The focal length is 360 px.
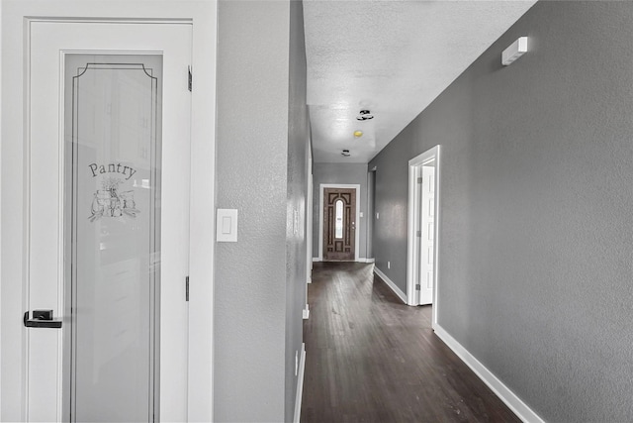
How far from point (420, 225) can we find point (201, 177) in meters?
4.18

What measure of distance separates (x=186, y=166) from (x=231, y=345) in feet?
2.29

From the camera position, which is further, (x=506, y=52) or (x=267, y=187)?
(x=506, y=52)

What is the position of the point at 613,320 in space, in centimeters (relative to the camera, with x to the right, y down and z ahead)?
(131, 48, 158)

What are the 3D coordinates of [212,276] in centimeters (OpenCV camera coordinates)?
(-39, 24, 133)

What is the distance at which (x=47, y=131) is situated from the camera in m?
1.38

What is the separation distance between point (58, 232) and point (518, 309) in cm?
253

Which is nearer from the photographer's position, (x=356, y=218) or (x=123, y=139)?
(x=123, y=139)

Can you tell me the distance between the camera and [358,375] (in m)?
2.80

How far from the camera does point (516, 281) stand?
2334mm

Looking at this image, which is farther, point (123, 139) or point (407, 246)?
point (407, 246)

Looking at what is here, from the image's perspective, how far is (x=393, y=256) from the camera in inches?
242

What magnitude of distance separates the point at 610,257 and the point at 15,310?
8.11 feet

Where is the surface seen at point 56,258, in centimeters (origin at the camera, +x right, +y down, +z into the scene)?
(-100, 18, 138)

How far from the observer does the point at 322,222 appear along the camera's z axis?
9203mm

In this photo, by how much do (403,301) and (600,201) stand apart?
377cm

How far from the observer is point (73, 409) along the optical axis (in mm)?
1412

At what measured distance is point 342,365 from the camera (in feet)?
9.83

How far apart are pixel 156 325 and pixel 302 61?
1.78 metres

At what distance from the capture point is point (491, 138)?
8.88 feet

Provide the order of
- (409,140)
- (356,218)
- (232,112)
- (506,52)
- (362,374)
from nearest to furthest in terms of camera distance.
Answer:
(232,112) → (506,52) → (362,374) → (409,140) → (356,218)

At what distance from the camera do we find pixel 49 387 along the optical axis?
1.40 meters

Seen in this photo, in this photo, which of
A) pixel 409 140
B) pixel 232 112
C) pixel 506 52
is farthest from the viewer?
pixel 409 140
